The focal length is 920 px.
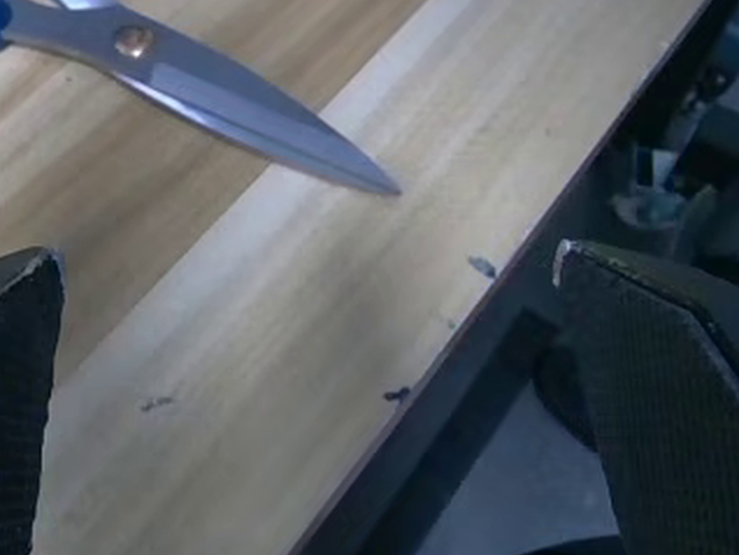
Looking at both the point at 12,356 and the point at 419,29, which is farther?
the point at 419,29

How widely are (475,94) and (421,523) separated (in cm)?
69.6

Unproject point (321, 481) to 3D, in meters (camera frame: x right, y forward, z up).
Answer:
(-0.010, 0.181, -0.039)

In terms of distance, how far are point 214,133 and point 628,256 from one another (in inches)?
5.08

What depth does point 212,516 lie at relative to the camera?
0.577 ft

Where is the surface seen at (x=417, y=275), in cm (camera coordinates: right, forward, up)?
(1.0, 20.2, 0.1)

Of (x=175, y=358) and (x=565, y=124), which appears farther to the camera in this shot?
(x=565, y=124)

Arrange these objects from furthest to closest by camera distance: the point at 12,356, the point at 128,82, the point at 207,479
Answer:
the point at 128,82 → the point at 207,479 → the point at 12,356

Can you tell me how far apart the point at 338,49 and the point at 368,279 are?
0.064m

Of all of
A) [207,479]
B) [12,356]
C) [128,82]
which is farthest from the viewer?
[128,82]

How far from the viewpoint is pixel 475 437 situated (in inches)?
35.63

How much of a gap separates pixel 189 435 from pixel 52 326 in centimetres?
8.3

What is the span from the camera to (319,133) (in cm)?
20.9

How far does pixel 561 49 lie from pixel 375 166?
0.061 metres

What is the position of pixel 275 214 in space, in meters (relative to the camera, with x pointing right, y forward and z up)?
(-0.021, 0.205, 0.014)

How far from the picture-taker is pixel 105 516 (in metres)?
0.174

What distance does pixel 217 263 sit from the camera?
0.198 metres

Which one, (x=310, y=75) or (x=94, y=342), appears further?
(x=310, y=75)

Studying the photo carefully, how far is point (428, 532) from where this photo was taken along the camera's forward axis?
2.851 feet

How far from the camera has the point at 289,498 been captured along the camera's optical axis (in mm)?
179

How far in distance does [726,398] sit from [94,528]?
130mm

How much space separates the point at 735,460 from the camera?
7.6 cm

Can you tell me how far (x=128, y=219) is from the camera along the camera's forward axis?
0.659ft
